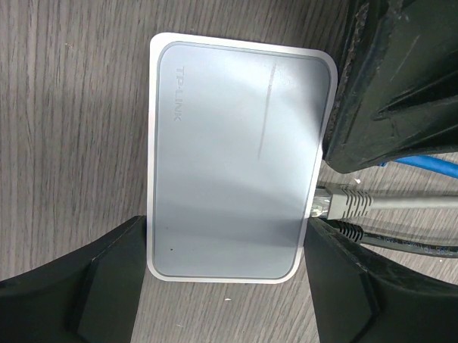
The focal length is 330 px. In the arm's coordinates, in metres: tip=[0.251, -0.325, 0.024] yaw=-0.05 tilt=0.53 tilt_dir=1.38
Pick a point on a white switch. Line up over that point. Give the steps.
White switch: at (235, 159)
Where the gripper would land: (223, 222)
Error right in the image ≈ 0.004 m
Error up in the image ≈ 0.033 m
Image right, in the arm's axes = (cos(yaw), sin(yaw)) = (cos(-0.05), sin(-0.05)) = (0.999, -0.050)
Image up, in the arm's axes = (-sin(yaw), cos(yaw)) = (0.050, 0.999)
Move = error right × image right + error up × image up = 0.004 × (0.999, -0.050) + 0.033 × (0.050, 0.999) = (0.006, 0.033) m
Goal = tip + move = (0.251, -0.325) + (0.006, 0.033) = (0.257, -0.292) m
Length of the move = √(0.006² + 0.033²) = 0.034 m
Lined up before moving (within 0.02 m)? 0.034 ≥ 0.02, so no
